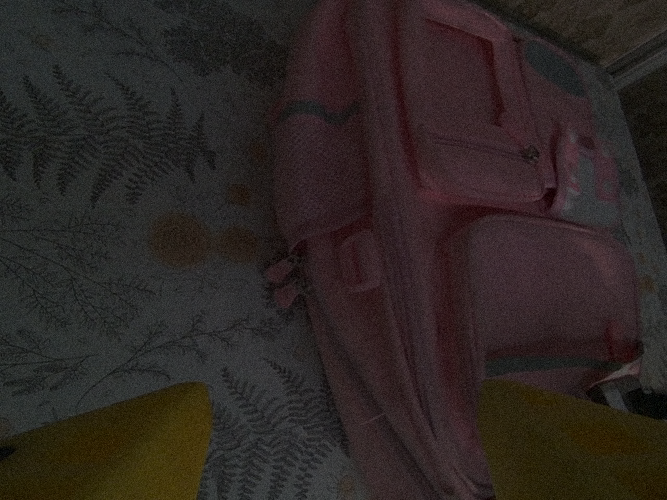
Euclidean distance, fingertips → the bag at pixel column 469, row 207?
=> Roughly 19.7 cm.
